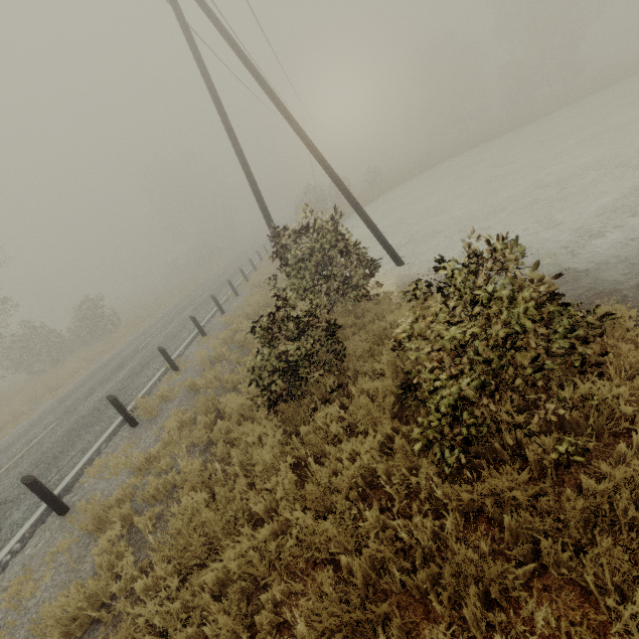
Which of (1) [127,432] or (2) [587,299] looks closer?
(2) [587,299]

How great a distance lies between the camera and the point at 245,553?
3.51 meters

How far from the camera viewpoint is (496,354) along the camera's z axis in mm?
3445

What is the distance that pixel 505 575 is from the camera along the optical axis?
2540 mm

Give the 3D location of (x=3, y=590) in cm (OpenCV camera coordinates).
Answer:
(-506, 433, 514)

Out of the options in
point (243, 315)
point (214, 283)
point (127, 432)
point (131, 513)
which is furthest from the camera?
point (214, 283)

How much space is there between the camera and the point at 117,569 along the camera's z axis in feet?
14.0

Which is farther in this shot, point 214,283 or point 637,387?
point 214,283

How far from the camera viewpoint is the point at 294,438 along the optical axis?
16.7 feet

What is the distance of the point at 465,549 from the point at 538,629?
635mm

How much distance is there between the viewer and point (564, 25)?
34.9 metres

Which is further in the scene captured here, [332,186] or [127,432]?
[332,186]

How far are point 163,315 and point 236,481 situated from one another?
19680mm

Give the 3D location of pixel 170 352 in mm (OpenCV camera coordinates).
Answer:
(-5943, 1319, 12812)

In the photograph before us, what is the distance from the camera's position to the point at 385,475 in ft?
13.1

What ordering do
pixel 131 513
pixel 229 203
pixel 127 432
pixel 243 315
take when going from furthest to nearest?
pixel 229 203 → pixel 243 315 → pixel 127 432 → pixel 131 513

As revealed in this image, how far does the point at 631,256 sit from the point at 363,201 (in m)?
27.8

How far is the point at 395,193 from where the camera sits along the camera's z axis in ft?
96.8

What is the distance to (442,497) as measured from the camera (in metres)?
3.37
